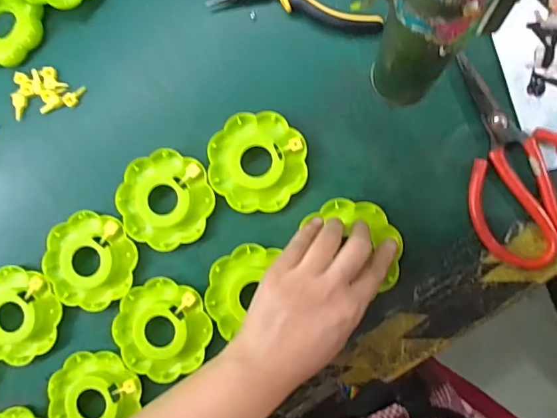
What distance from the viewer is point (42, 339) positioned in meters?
0.390

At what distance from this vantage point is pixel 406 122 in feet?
1.269

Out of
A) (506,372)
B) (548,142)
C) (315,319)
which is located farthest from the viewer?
(506,372)

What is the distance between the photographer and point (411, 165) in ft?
1.269

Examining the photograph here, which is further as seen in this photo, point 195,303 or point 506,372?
point 506,372

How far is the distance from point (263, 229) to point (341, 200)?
2.85 inches

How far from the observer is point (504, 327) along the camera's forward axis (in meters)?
1.062

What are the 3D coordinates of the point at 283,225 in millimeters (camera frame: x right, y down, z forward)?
(4, 14, 394)

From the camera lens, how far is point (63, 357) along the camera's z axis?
1.298 feet

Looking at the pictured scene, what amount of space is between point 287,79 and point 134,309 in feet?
0.811

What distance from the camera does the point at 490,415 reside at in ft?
1.955

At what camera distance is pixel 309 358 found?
319 mm

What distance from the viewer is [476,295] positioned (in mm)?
384

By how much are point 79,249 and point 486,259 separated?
34.8 centimetres

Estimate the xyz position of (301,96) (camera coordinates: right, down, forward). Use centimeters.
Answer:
(2.0, -10.2, 39.7)

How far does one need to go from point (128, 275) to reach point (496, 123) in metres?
0.340

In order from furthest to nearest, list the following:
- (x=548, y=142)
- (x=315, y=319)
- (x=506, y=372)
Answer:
(x=506, y=372) > (x=548, y=142) > (x=315, y=319)

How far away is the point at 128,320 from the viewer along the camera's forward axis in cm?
39.1

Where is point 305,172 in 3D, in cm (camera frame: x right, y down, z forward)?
(2.2, -3.2, 38.2)

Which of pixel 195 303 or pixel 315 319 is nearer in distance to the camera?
pixel 315 319

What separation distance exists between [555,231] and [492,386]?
82.7 centimetres

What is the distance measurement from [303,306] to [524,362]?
944 millimetres

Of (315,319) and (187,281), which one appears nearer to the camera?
(315,319)
